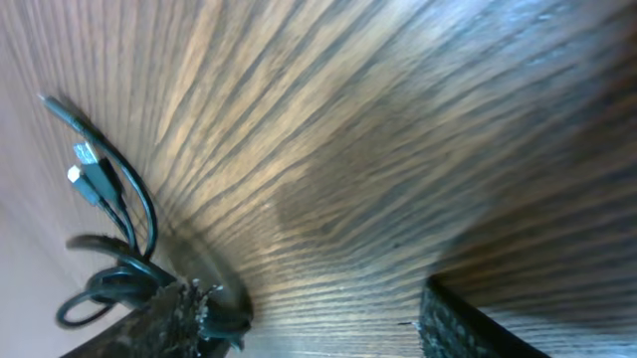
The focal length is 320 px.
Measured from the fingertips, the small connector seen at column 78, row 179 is 18 centimeters away.
